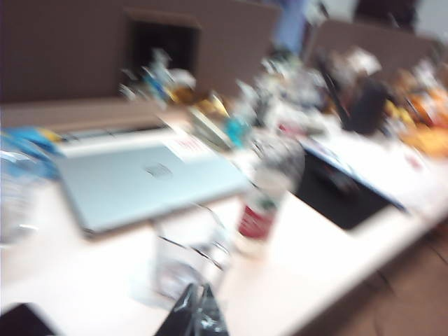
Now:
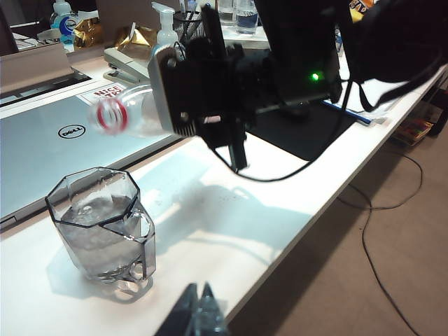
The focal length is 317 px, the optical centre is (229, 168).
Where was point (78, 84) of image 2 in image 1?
[163, 132]
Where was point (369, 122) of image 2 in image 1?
[411, 214]
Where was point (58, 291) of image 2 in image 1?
[134, 298]
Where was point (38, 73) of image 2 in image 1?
[132, 116]
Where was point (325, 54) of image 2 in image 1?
moved
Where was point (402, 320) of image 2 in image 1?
out of view
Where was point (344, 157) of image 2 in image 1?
[385, 241]
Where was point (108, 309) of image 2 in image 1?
hidden
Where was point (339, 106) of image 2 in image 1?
[384, 194]
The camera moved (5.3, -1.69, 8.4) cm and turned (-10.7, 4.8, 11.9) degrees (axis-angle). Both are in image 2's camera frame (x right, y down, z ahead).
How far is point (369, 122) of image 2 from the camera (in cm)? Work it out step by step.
Match in image 1: (411, 214)
Lens distortion: small
Corrected for the turn = (411, 214) rotated by (10.7, -4.8, -11.9) degrees = (377, 120)
Disparity in x = 377 - 369 = 8 px, too small to triangulate
Estimated depth ≈ 62.6 cm
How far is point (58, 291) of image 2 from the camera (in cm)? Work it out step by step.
Match in image 1: (134, 298)
Lens distortion: small
Corrected for the turn = (134, 298) rotated by (10.7, -4.8, -11.9) degrees = (133, 254)
Disparity in x = 133 - 58 = 75 px
Pixels from centre = 133 - 229 = -96 px
Depth = (focal length · move right - pixels from centre · move ahead) / disparity = (317 · 5.3 - (-96) · 8.4) / 75 = (1680.1 - (-806.4)) / 75 = 2486.5 / 75 = 33.2 cm
